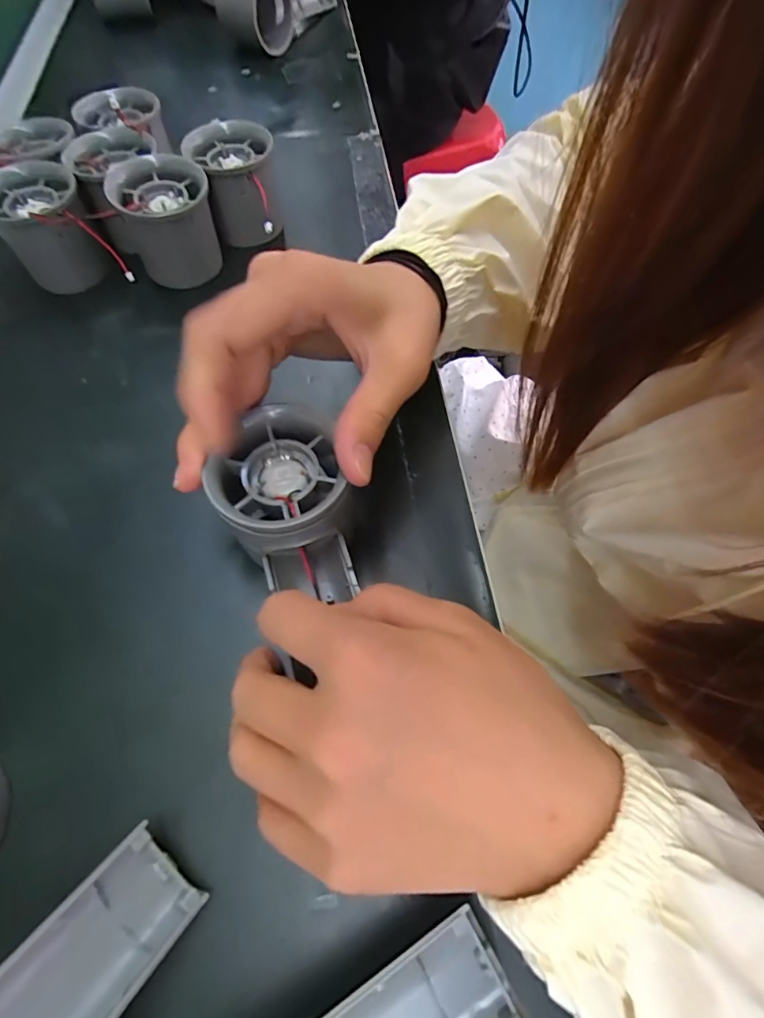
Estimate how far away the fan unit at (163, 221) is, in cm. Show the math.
Edge pixels: (163, 153), (163, 287)
True span ~ 8.5 cm
Span in the image = 287 - 153 = 134 px
Focal length ~ 470 px
Depth = focal length * true span / span in the image = 470 * 8.5 / 134 = 29.8 cm
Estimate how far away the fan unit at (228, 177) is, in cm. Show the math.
Edge pixels: (233, 120), (233, 249)
True span ~ 8.7 cm
Span in the image = 249 - 120 = 129 px
Depth = focal length * true span / span in the image = 470 * 8.7 / 129 = 31.7 cm
